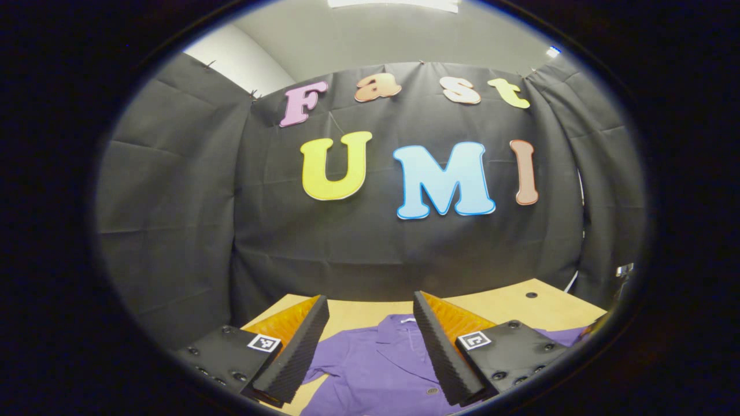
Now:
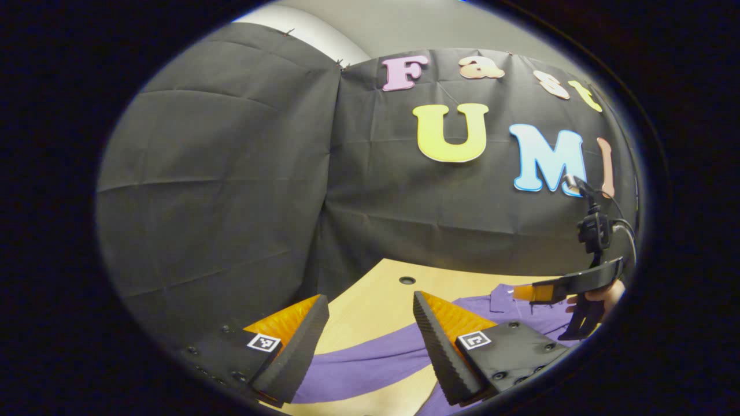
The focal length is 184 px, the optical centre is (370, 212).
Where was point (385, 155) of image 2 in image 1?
[276, 196]
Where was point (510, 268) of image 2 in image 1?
[411, 296]
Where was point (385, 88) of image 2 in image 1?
[281, 123]
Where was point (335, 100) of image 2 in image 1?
[241, 139]
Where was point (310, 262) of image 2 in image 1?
[232, 300]
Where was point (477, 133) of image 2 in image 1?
[357, 166]
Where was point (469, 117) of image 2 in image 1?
[351, 148]
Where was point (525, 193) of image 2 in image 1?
[411, 221]
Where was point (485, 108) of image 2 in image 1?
[369, 136]
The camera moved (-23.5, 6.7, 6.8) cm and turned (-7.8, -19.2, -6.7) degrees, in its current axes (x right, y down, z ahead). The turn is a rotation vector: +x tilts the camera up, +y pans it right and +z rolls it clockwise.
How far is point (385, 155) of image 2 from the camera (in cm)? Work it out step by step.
In image 1: (276, 196)
Lens distortion: too large to triangulate
Depth by eye ≈ 87.9 cm
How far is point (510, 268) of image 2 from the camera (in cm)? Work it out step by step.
In image 1: (411, 296)
Lens distortion: too large to triangulate
Depth by eye ≈ 57.7 cm
